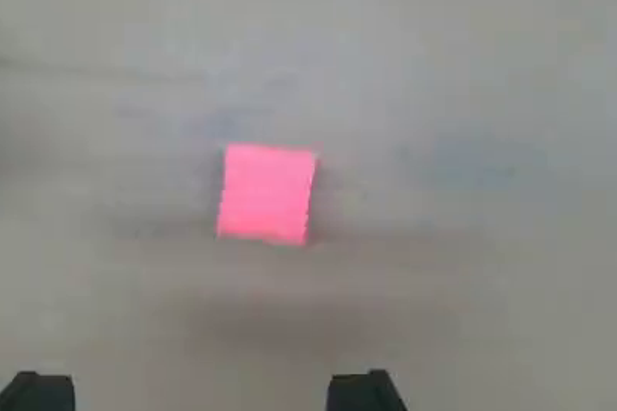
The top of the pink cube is four inches above the work surface.
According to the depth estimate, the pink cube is sixteen inches from the camera.
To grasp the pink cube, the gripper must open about two inches.
